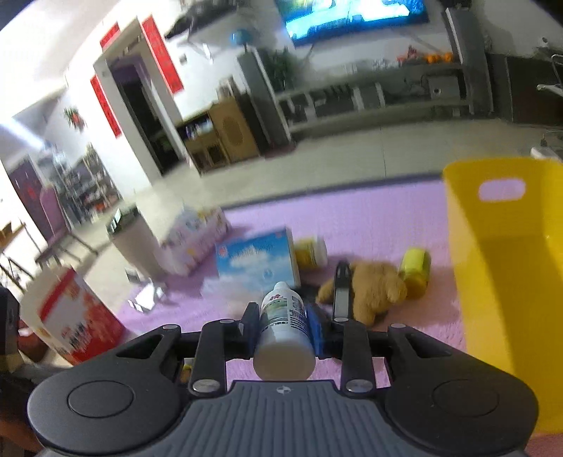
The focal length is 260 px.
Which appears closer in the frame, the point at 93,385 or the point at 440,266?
the point at 93,385

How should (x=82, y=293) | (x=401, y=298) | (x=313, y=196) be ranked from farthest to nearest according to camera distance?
1. (x=313, y=196)
2. (x=82, y=293)
3. (x=401, y=298)

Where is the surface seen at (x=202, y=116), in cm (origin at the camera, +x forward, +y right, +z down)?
(220.7, -80.0, -125.1)

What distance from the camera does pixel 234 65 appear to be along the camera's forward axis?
2.058m

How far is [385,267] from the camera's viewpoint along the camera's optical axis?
0.281m

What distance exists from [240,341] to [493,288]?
0.158m

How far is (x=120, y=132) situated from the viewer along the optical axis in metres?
2.983

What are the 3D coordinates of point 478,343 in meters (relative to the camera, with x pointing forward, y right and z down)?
(0.159, 0.157, 0.079)

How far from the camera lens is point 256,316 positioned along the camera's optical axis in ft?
0.381

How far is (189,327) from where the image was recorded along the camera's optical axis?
0.370 meters

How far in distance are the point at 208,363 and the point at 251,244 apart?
0.304 meters

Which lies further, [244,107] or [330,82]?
[244,107]

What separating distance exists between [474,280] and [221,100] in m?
2.473

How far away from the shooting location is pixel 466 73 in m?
1.368

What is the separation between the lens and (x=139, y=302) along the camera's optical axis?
470mm

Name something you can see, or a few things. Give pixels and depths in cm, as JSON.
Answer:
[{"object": "brown plush toy", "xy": [373, 292], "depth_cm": 26.3}, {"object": "white squeeze bottle", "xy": [283, 327], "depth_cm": 10.3}, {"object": "yellow bin", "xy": [507, 267], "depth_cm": 24.2}]

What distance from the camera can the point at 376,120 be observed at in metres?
2.008

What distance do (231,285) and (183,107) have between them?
2.946 m
